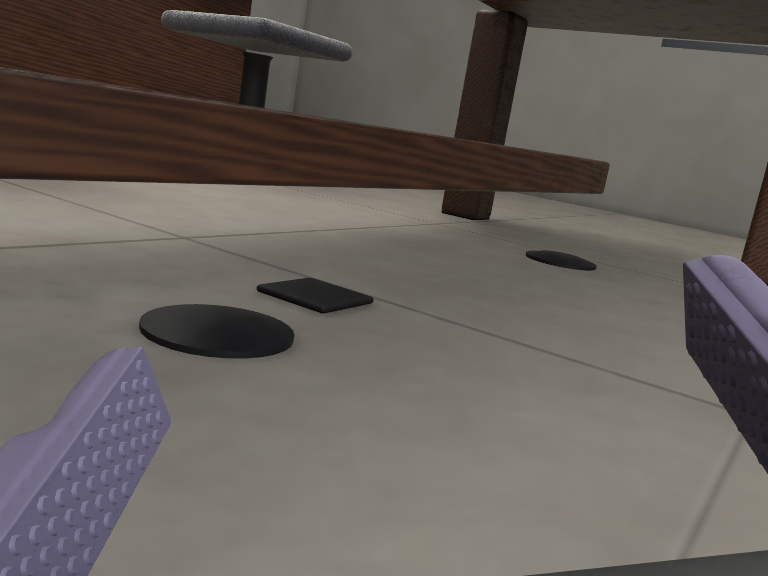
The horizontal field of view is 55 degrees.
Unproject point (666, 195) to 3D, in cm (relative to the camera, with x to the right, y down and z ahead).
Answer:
(146.7, -48.0, 380.1)

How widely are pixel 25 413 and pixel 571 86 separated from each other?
385.9 centimetres

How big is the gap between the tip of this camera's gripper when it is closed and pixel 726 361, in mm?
60

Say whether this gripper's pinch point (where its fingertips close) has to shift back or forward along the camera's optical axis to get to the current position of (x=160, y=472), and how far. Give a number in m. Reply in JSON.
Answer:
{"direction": "forward", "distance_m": 0.382}

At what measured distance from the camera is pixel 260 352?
31.80 inches

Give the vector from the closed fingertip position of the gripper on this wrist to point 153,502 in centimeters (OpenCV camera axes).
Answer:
(-16.1, 13.3, 34.2)

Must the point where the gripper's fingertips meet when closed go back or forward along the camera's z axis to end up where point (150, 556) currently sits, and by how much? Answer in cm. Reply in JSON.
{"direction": "forward", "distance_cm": 28.5}

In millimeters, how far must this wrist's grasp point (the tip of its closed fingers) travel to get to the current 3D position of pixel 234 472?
435

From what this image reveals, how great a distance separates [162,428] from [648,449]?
66.4cm

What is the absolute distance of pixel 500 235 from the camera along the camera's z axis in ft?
7.22

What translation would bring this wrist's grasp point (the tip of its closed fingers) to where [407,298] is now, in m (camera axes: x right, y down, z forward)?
(0.033, 0.005, 1.048)

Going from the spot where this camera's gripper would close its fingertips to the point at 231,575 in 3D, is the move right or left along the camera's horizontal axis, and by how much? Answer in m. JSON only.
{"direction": "left", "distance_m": 0.095}

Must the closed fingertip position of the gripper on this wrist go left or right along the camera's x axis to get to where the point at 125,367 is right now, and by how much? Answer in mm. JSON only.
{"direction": "left", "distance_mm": 57}

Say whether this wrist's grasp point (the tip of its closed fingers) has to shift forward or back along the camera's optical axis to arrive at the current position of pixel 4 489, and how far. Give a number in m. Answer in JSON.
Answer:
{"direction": "back", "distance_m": 0.038}

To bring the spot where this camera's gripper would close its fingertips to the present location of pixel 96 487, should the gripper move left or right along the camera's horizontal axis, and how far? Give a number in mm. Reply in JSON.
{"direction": "left", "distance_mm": 55}

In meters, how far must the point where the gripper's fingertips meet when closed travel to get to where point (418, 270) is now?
1.30

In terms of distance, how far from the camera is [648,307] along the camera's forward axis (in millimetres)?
1462

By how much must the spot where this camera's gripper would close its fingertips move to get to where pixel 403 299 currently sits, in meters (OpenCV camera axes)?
(0.027, 0.006, 1.036)

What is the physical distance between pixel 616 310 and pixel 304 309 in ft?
2.14

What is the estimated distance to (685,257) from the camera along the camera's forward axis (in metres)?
2.42
